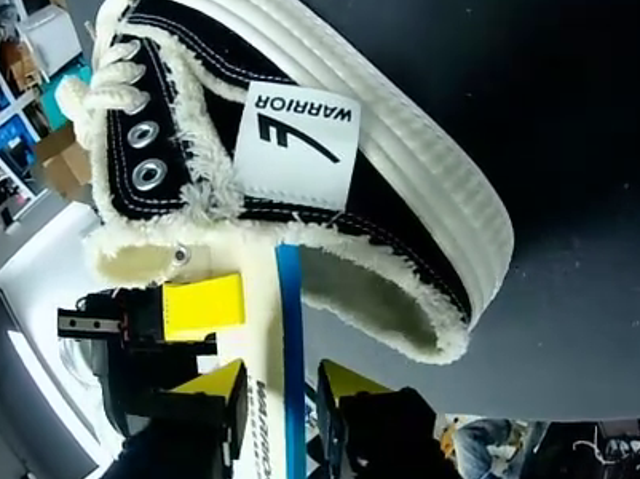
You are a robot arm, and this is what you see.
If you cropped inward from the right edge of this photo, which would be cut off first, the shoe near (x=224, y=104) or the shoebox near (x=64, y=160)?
the shoe
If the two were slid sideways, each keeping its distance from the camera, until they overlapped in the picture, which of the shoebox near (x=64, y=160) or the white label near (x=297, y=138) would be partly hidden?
the shoebox
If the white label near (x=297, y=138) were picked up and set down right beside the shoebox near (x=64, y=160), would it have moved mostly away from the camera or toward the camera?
away from the camera
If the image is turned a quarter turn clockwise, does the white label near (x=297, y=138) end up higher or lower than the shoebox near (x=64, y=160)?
lower
